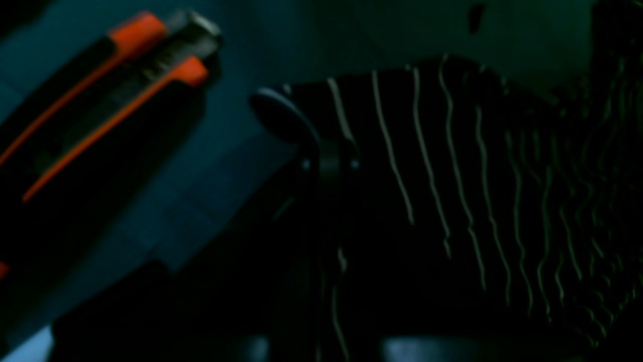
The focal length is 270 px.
Can you tell how far the t-shirt seen at column 452, row 175 is from the camera (cm)? Leave out the unit. If it isn't there, say n/a.
19
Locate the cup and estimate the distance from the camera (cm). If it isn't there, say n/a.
n/a
